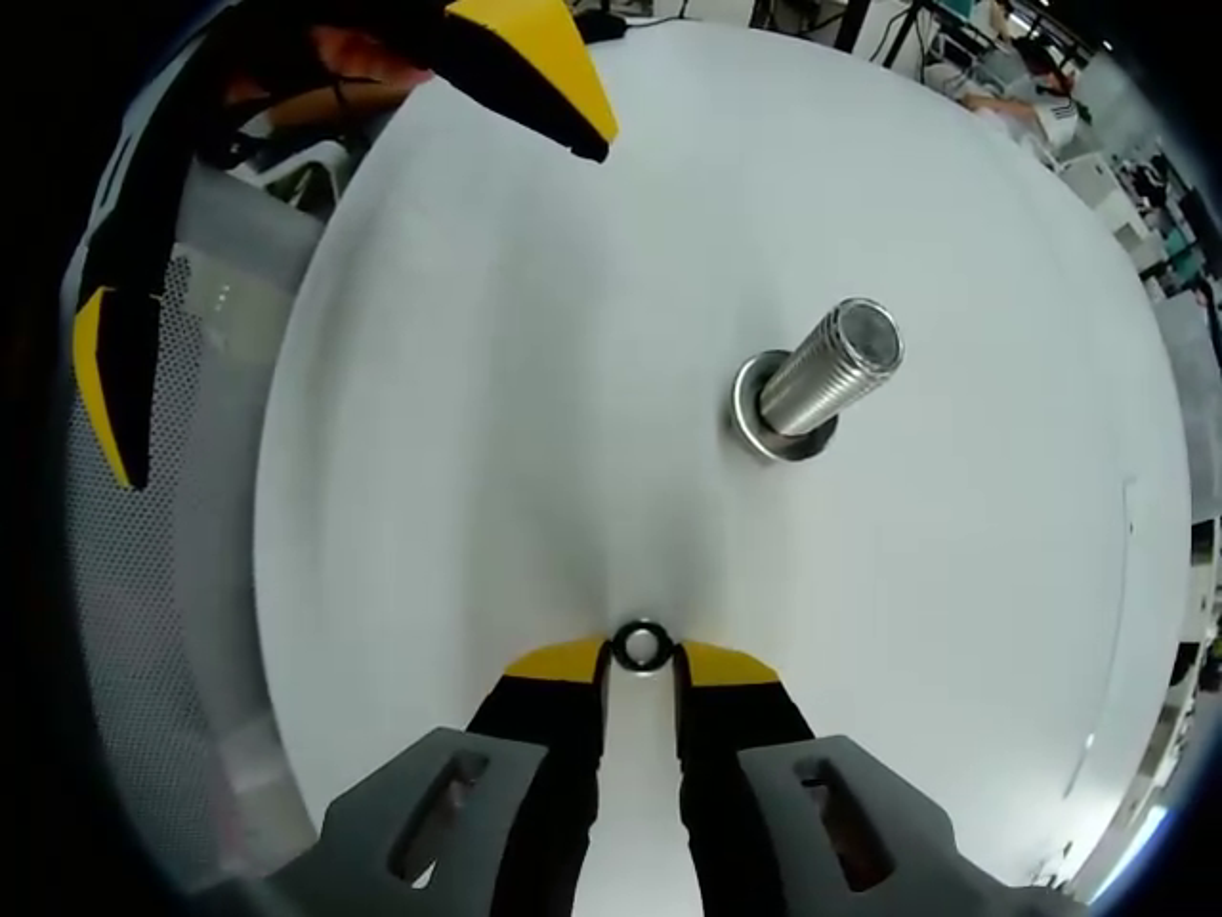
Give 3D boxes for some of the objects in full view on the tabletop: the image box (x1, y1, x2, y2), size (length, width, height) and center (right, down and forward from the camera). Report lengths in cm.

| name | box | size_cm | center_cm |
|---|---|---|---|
| silver metal bolt | [731, 298, 905, 460] | [3.3, 2.5, 6.6] | [4.9, -1.7, 9.9] |

